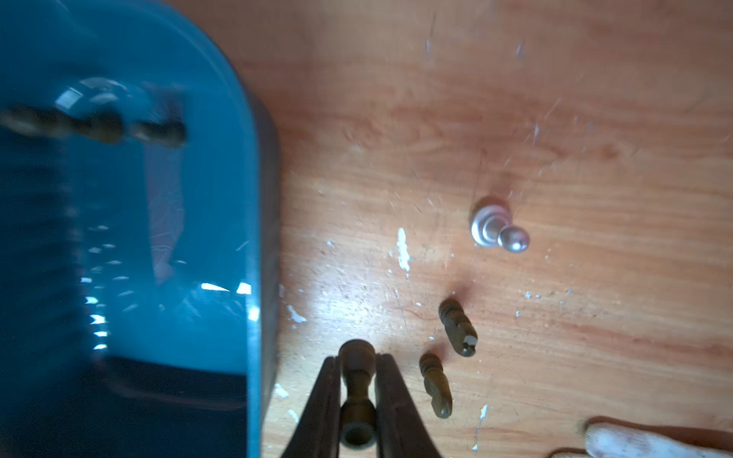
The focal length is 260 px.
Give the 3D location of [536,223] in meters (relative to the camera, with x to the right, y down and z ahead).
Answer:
(0.115, 0.000, 0.166)

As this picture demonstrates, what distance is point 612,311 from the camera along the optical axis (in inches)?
7.00

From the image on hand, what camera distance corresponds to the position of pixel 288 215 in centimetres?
17.2

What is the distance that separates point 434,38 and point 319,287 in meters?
0.162

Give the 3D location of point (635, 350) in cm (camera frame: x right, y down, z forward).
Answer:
(19.8, 8.5, 18.4)

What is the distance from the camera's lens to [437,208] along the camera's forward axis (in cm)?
16.7

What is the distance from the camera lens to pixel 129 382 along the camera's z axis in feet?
0.656

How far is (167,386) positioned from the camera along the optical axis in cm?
20.1

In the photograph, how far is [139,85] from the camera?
0.511 ft

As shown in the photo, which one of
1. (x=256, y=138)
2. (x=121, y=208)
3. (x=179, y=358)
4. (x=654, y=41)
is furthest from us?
(x=179, y=358)

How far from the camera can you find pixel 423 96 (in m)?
0.152

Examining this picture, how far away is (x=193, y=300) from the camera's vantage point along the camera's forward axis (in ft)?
0.615

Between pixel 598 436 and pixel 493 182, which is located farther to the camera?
pixel 598 436

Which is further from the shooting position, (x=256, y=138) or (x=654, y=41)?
(x=654, y=41)

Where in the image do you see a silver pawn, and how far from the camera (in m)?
(497,230), 0.150 m

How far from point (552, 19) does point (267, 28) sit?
15.9 centimetres

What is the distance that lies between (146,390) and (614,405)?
359 millimetres

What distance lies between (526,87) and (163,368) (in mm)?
313
